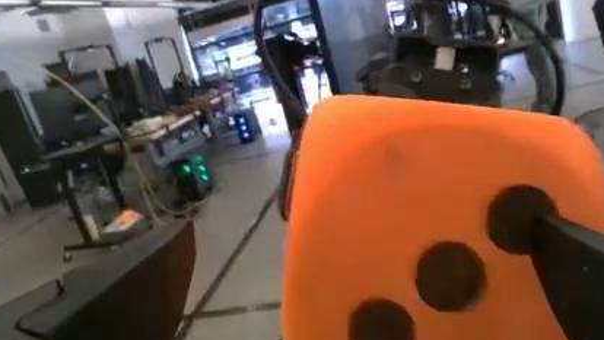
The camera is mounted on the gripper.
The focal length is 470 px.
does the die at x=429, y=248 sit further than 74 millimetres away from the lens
yep
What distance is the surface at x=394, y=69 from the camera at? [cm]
I'd estimate 25.3 centimetres.
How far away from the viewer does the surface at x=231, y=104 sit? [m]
I'd estimate 5.894 metres.
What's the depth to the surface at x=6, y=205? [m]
That's 5.706 metres.
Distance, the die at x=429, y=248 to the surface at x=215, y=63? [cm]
It's about 596.7 centimetres.
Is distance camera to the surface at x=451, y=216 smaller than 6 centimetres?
nope
